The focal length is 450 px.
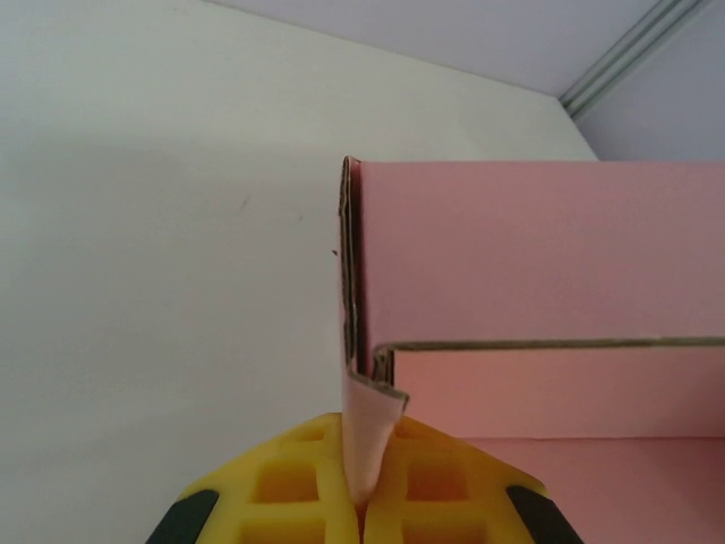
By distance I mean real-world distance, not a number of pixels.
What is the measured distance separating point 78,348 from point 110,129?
146 mm

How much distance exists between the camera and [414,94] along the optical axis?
1.596ft

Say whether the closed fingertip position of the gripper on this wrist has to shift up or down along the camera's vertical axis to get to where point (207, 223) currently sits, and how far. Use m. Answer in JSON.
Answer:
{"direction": "up", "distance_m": 0.065}

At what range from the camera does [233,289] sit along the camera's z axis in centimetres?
26.3

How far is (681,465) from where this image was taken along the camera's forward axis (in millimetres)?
122

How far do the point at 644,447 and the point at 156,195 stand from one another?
0.27m

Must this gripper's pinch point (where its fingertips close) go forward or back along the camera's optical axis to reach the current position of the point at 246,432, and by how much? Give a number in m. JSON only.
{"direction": "forward", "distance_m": 0.133}

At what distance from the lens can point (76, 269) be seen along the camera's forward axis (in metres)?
0.23

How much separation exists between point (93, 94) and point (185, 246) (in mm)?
124

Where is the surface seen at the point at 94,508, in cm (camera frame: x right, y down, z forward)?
(-10.9, 9.8, 18.2)

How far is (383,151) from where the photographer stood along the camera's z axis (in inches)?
15.96

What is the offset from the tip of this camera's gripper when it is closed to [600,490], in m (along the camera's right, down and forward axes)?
(0.063, 0.023, 0.024)

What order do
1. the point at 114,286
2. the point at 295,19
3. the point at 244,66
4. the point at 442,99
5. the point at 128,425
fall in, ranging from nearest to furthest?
the point at 128,425
the point at 114,286
the point at 244,66
the point at 295,19
the point at 442,99

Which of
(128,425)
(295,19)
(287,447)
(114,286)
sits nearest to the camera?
(287,447)

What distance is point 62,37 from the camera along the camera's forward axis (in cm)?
29.7

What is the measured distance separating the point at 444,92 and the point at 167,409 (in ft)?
1.51

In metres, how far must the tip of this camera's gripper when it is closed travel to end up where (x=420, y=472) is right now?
0.02

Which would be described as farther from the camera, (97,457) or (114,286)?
(114,286)

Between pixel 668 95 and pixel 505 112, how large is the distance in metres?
0.23

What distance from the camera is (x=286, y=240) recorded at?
0.30 m

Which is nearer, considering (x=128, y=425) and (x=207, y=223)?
(x=128, y=425)

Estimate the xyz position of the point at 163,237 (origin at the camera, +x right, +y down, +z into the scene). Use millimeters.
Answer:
(-114, -20, 259)

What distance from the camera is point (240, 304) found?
0.855ft

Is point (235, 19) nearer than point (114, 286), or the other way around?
point (114, 286)

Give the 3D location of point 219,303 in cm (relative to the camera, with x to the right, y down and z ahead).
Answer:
(-8.0, 1.8, 25.4)

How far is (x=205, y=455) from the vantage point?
0.694 feet

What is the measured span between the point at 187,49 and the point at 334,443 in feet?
1.20
